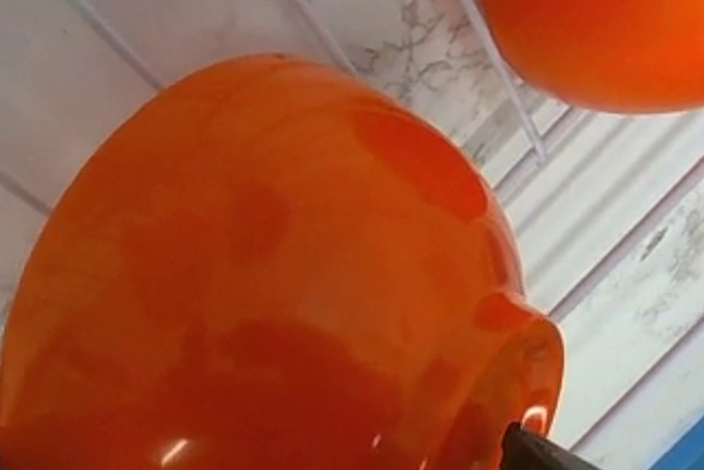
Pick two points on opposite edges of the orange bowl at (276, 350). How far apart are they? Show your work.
True size ≈ 8.2 cm
Opposite edges: (38, 245), (497, 460)
Size in the image = √((497 - 38)² + (460 - 245)²) = 507 px
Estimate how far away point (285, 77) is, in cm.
13.9
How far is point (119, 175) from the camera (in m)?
0.13
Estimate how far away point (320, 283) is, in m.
0.12
